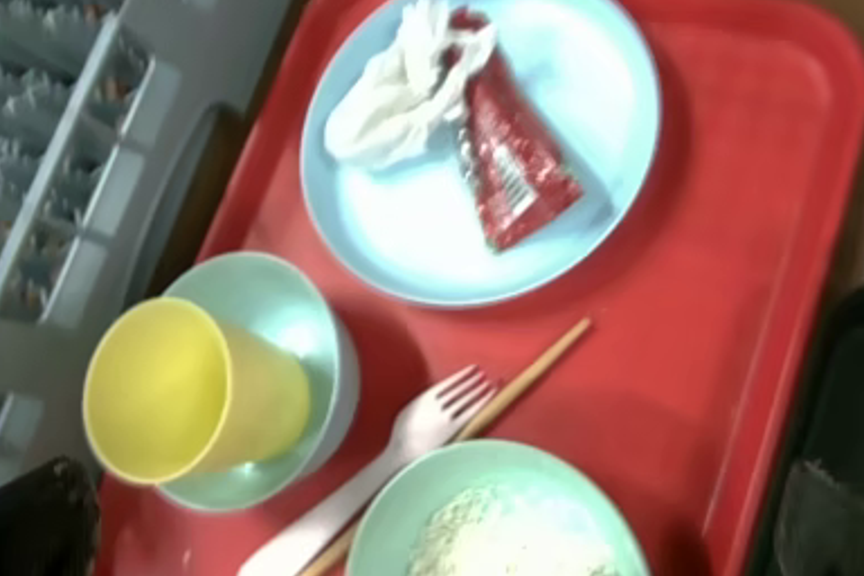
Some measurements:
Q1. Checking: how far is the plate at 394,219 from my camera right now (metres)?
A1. 0.378 metres.

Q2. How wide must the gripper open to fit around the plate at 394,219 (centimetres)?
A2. 18.2 centimetres.

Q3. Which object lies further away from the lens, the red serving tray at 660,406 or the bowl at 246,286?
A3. The bowl.

